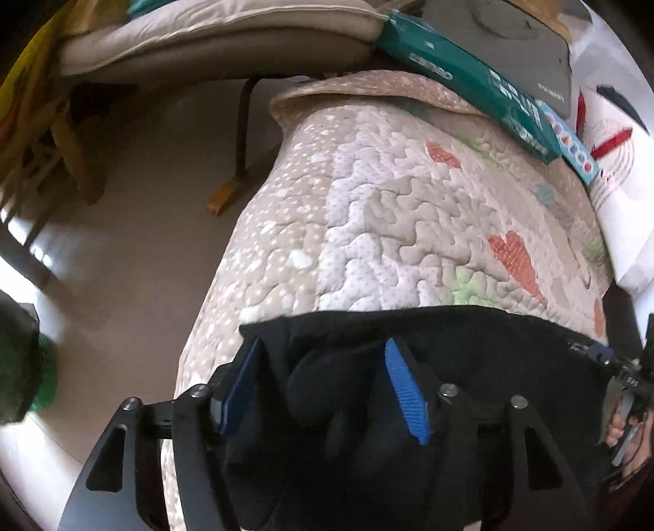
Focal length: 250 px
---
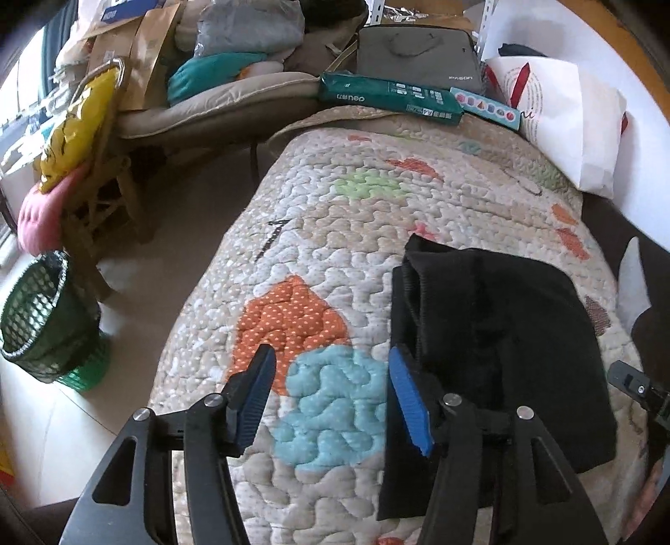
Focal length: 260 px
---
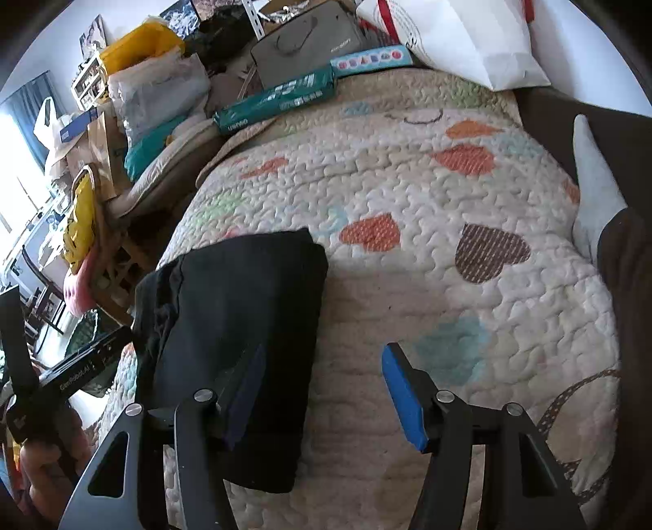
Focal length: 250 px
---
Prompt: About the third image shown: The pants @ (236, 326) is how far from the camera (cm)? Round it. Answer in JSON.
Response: {"result_cm": 15}

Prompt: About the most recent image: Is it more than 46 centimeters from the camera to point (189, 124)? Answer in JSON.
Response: {"result": true}

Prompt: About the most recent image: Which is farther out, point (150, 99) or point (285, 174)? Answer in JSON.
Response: {"result": "point (150, 99)"}

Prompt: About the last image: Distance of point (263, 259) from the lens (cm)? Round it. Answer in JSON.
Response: {"result_cm": 17}

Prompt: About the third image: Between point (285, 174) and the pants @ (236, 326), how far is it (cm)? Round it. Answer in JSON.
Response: {"result_cm": 29}

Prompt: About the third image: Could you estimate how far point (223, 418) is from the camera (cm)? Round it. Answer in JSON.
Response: {"result_cm": 7}

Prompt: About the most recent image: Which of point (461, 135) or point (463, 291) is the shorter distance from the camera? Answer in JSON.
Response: {"result": "point (463, 291)"}

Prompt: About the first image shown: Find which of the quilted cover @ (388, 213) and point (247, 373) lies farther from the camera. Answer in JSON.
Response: {"result": "quilted cover @ (388, 213)"}

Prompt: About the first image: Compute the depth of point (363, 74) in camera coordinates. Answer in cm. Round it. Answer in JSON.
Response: {"result_cm": 22}

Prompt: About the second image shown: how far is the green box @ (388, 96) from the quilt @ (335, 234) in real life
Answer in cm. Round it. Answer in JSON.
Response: {"result_cm": 42}

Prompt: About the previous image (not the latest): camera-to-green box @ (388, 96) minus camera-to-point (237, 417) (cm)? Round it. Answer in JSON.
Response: {"result_cm": 37}

